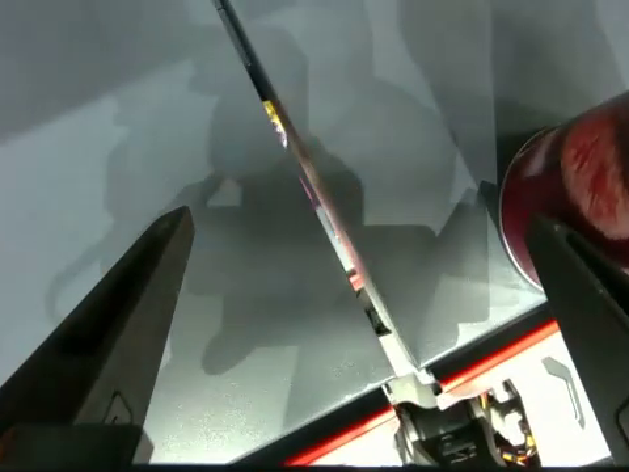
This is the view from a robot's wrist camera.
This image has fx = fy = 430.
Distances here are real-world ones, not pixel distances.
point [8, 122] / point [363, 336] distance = 5.8in
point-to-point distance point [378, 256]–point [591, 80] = 4.1in
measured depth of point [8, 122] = 6.2in
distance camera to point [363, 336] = 6.1in
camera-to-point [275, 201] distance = 6.2in
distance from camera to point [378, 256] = 6.2in
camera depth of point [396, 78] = 6.3in
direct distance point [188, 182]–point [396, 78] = 3.4in
